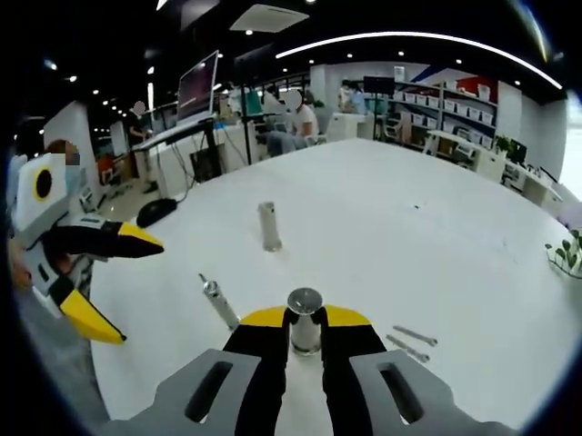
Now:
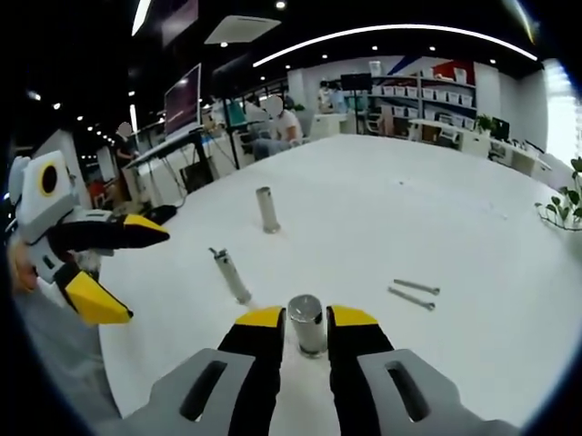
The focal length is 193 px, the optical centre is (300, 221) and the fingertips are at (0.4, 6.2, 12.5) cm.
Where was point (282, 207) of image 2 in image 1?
[285, 220]
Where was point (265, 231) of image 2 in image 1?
[265, 248]
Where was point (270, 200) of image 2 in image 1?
[273, 216]
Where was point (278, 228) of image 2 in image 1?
[279, 246]
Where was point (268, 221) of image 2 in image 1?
[270, 238]
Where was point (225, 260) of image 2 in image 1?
[215, 294]
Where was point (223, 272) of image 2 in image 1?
[213, 305]
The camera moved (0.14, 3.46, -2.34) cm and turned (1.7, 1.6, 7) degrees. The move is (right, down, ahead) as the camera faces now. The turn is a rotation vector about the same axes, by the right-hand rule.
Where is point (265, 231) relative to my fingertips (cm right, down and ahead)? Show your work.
Same point in image 1: (265, 248)
Lens distortion: small
With the camera's turn undone = (265, 248) rotated by (-1.7, -1.6, -7) degrees = (263, 258)
Disparity in y = 258 − 231 = 27 px
Pixels from centre = 258 − 221 = 37 px
Depth = (focal length × move down − pixels from centre × move ahead) ÷ disparity = (193 × 3.46 − 37 × (-2.34)) ÷ 27 = (667.78 − (-86.58)) ÷ 27 = 754.36 ÷ 27 = 27.9 cm
Right of the camera = (x − centre x) × depth ÷ focal length = (265 − 300) × 27.9 ÷ 193 = -5.1 cm
Down from the camera = (y − centre y) × depth ÷ focal length = (231 − 221) × 27.9 ÷ 193 = 1.4 cm
Offset = (right, down, depth) − fingertips = (-5.1, 1.4, 27.9) − (0.4, 6.2, 12.5) = (-5.5, -4.8, 15.4) cm
If I closed now, would that point be between the fingertips? no
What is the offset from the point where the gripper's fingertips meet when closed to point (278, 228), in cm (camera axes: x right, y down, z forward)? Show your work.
Same point in image 1: (279, 246)
Lens distortion: small
With the camera's turn undone = (279, 246) rotated by (-1.7, -1.6, -7) degrees = (277, 255)
Disparity in y = 255 − 228 = 27 px
Pixels from centre = 255 − 221 = 34 px
Depth = (focal length × move down − pixels from centre × move ahead) ÷ disparity = (193 × 3.46 − 34 × (-2.34)) ÷ 27 = (667.78 − (-79.56)) ÷ 27 = 747.34 ÷ 27 = 27.7 cm
Right of the camera = (x − centre x) × depth ÷ focal length = (278 − 300) × 27.7 ÷ 193 = -3.2 cm
Down from the camera = (y − centre y) × depth ÷ focal length = (228 − 221) × 27.7 ÷ 193 = 1.0 cm
Offset = (right, down, depth) − fingertips = (-3.2, 1.0, 27.7) − (0.4, 6.2, 12.5) = (-3.6, -5.2, 15.2) cm
If I closed now, would that point be between the fingertips? no
